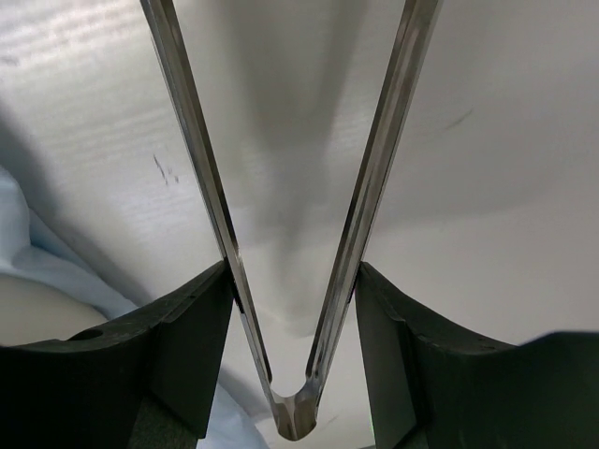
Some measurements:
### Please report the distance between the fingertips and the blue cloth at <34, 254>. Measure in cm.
Around 10.6 centimeters, I'd say.

